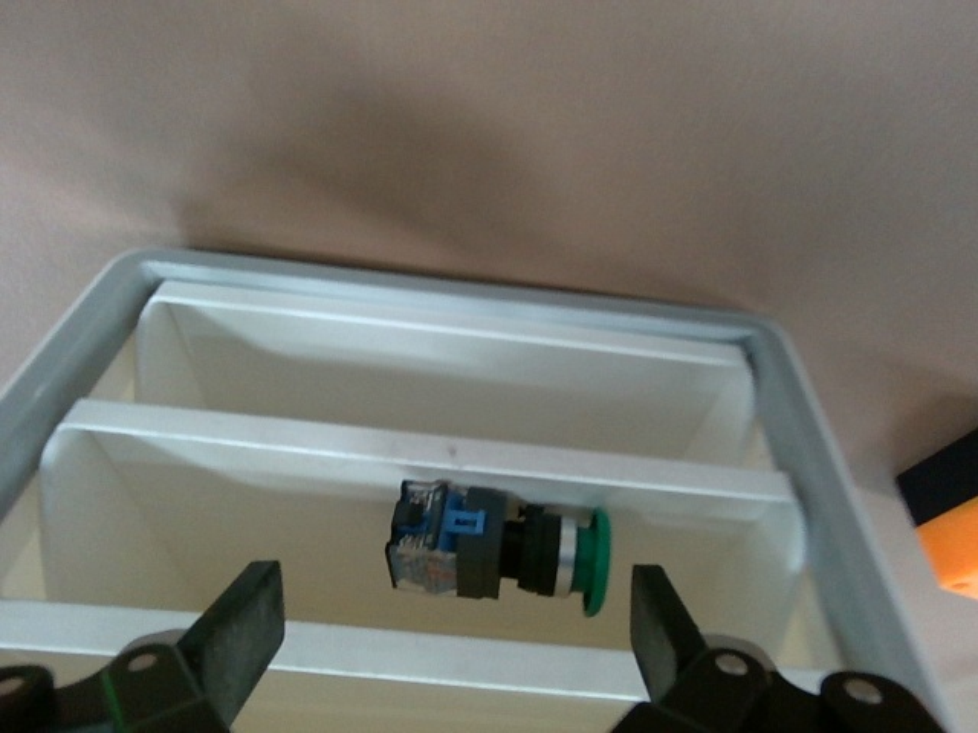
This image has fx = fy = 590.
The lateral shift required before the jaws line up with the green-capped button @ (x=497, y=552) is 11 mm to the right.
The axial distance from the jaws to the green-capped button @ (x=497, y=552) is 40 mm.
